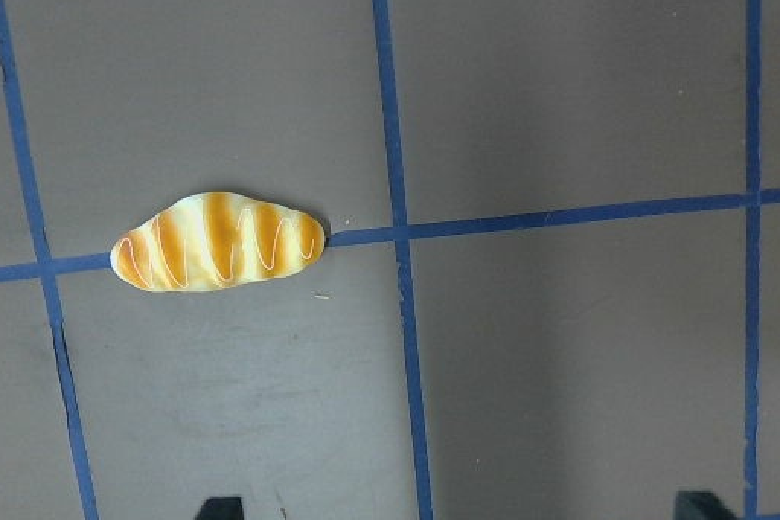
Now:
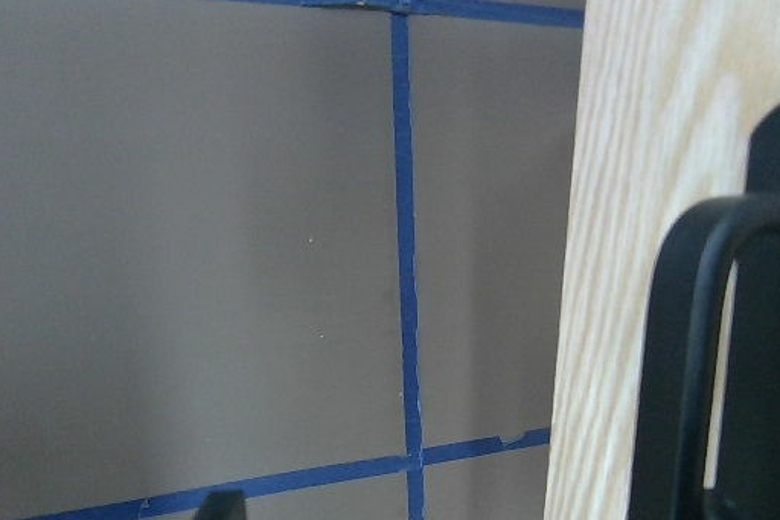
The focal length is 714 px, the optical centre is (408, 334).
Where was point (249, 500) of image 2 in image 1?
[620, 221]
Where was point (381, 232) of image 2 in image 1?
[733, 5]
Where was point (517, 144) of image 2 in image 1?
out of view
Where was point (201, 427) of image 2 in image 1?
[589, 161]
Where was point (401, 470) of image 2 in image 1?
[741, 206]
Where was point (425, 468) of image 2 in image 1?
[762, 206]
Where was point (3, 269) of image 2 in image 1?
[466, 43]
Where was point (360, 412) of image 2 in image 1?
[709, 156]
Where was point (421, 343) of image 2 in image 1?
[763, 99]
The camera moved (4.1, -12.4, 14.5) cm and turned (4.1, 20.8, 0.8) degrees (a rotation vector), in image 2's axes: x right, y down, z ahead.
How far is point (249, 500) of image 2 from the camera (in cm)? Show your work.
In image 1: (620, 221)
Lens distortion: small
Corrected for the turn = (620, 221) rotated by (-4.1, -20.8, -0.8) degrees = (353, 276)
Shift in y = 276 − 500 = -224 px
Pixels from centre = 276 − 334 = -58 px
Depth = (focal length × move down − pixels from centre × move ahead) ÷ shift = (714 × (-12.4) − (-58) × 14.5) ÷ (-224) = (-8853.6 − (-841)) ÷ (-224) = -8012.6 ÷ (-224) = 35.8 cm
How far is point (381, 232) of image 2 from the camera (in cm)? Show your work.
In image 1: (733, 5)
Lens distortion: small
Corrected for the turn = (733, 5) rotated by (-4.1, -20.8, -0.8) degrees = (445, 88)
Shift in y = 88 − 232 = -144 px
Pixels from centre = 88 − 334 = -246 px
Depth = (focal length × move down − pixels from centre × move ahead) ÷ shift = (714 × (-12.4) − (-246) × 14.5) ÷ (-144) = (-8853.6 − (-3567)) ÷ (-144) = -5286.6 ÷ (-144) = 36.7 cm
